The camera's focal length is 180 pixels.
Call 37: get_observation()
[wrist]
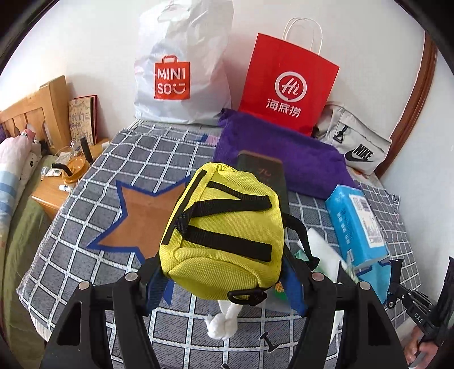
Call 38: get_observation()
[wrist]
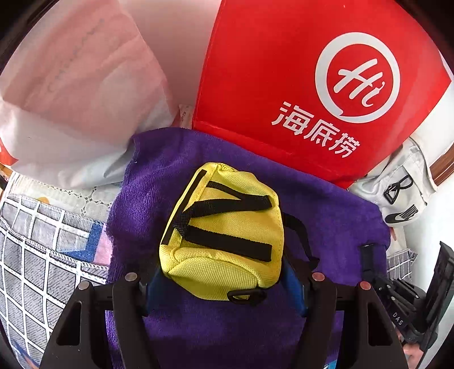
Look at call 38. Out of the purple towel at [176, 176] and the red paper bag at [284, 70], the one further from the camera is the purple towel.
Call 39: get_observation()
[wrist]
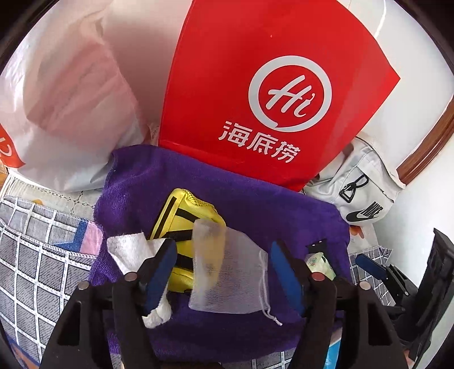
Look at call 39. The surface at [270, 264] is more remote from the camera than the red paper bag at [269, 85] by 3.1 inches.
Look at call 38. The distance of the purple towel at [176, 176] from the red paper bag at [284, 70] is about 4.6 inches.
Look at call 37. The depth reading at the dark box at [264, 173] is 9.7 inches.
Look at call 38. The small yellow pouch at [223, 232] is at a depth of 3.9 inches.
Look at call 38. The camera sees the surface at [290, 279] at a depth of 3.3 inches.
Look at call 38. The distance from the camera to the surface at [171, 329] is 4.0 inches.
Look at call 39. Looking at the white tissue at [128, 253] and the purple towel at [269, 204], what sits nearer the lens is the white tissue.
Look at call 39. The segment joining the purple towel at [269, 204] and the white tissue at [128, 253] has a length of 7.7 inches.
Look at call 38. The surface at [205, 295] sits 3.7 inches from the camera.
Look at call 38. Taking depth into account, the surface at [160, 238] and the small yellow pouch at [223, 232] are 1.9 inches apart.
